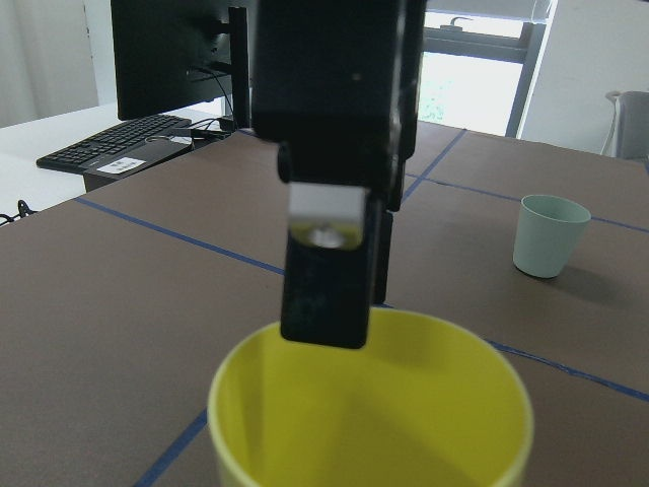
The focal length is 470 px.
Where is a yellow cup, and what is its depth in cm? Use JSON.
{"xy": [424, 406], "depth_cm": 15.5}
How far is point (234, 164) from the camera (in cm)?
83.5
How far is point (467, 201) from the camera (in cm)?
77.0
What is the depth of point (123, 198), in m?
0.685
